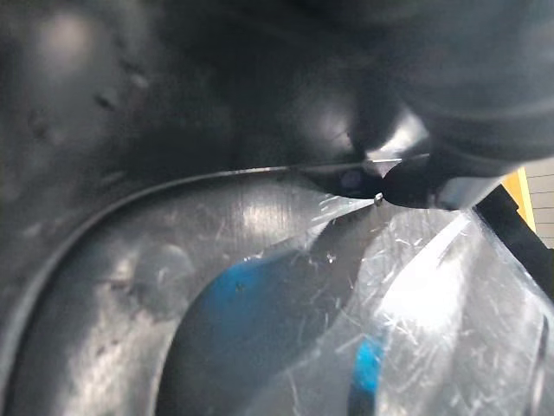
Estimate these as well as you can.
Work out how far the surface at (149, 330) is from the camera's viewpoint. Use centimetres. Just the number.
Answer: 7.9
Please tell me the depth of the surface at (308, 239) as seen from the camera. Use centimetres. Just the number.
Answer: 11.3
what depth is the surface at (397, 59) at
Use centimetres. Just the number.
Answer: 5.3
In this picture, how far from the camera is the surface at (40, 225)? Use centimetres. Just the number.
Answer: 6.3
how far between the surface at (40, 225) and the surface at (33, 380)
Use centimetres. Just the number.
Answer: 3.6
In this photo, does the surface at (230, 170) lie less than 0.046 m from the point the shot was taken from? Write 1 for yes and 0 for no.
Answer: 0
